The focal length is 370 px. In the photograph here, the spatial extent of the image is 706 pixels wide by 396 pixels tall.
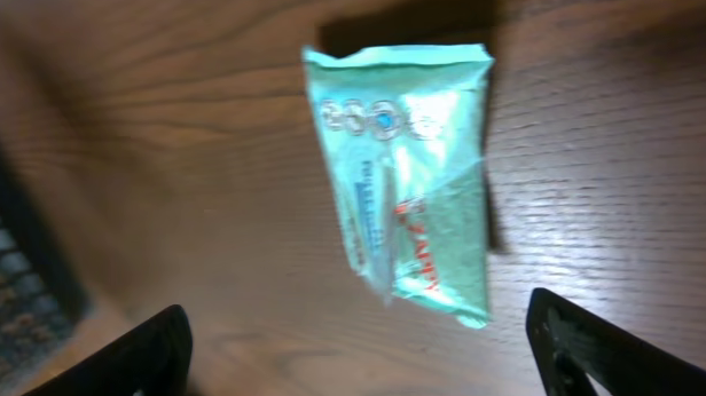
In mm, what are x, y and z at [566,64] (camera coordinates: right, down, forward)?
(74, -47, 129)

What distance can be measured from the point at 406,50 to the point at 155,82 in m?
0.188

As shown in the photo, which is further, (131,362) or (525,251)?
(525,251)

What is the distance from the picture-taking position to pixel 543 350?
0.088 m

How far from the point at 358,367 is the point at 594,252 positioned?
0.629ft

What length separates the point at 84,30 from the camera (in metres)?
0.261

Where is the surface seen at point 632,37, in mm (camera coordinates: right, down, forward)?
(88, -51, 117)

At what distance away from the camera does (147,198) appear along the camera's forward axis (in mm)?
328

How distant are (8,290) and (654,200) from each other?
665 millimetres

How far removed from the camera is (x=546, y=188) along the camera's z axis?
0.152m

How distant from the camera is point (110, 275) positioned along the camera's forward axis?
47.2 cm

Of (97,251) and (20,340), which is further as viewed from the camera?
(20,340)

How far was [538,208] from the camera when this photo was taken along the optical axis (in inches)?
6.20

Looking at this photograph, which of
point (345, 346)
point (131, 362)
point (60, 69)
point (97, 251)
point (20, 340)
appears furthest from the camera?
point (20, 340)

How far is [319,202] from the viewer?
0.221 metres

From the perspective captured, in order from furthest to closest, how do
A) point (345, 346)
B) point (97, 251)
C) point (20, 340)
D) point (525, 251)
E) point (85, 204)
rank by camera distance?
point (20, 340), point (97, 251), point (85, 204), point (345, 346), point (525, 251)

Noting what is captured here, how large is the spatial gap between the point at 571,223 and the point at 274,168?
6.26 inches

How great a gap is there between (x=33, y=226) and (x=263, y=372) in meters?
0.399

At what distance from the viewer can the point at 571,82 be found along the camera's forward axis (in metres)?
0.131

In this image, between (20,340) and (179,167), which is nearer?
(179,167)

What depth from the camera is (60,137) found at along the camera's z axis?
36.3cm

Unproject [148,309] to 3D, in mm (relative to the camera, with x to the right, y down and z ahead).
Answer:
(-255, 139, 458)

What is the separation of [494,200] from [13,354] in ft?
2.090
